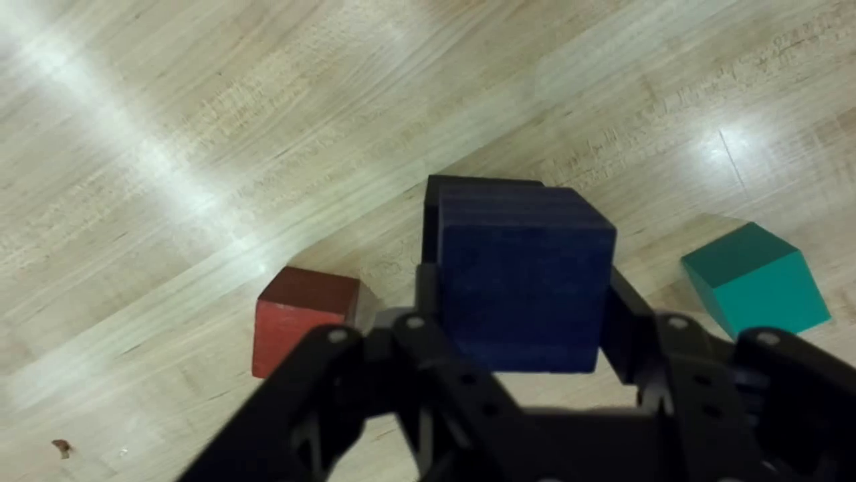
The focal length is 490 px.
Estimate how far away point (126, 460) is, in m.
0.375
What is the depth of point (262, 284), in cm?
32.1
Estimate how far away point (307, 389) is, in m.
0.096
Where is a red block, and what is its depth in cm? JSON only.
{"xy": [307, 298], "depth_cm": 27.9}
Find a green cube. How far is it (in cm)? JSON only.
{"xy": [747, 270], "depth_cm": 25.4}
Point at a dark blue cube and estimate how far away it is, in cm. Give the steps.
Position in the image: (527, 238)
Endpoints: (440, 275), (609, 282)
Apparent size = sqrt((609 - 440)^2 + (282 - 275)^2) = 169 px
True size ≈ 5.2 cm
Depth = focal length * true size / apparent size = 490 * 5.2 / 169 = 15.1 cm
